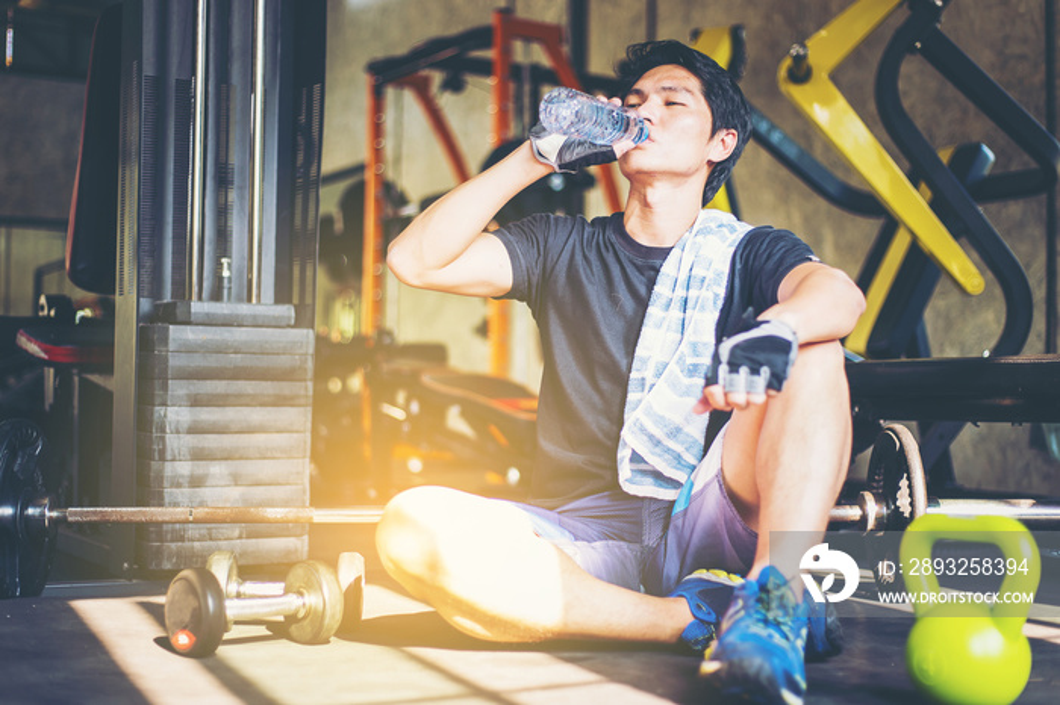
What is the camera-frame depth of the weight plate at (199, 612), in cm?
157.7
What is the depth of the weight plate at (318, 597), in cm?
170.5
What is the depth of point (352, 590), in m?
1.791
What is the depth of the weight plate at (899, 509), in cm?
216.4
